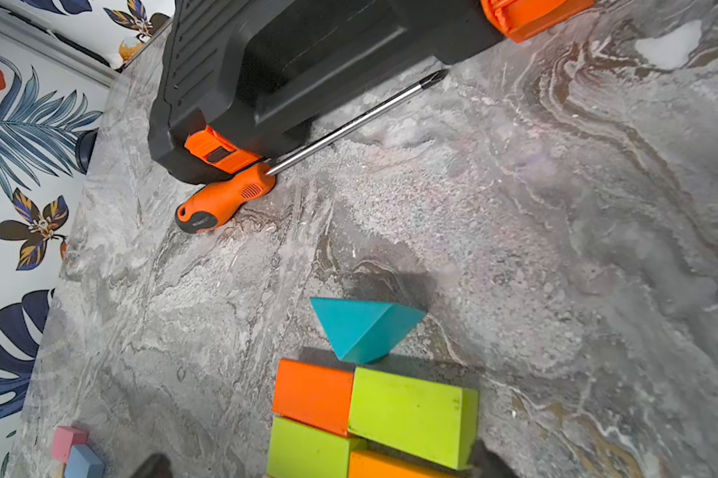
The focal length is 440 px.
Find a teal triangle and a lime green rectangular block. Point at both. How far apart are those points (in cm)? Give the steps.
Teal triangle: at (367, 326), depth ~ 20.9 cm
Lime green rectangular block: at (419, 415), depth ~ 19.4 cm
Difference across the image ~ 4.0 cm
Depth difference = 20.9 - 19.4 = 1.5 cm
Total distance = sqrt(difference across the image**2 + depth difference**2) = sqrt(4.0**2 + 1.5**2) = 4.3 cm
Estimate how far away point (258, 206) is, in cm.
35.7
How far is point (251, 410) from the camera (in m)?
0.296
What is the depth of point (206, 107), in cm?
29.8
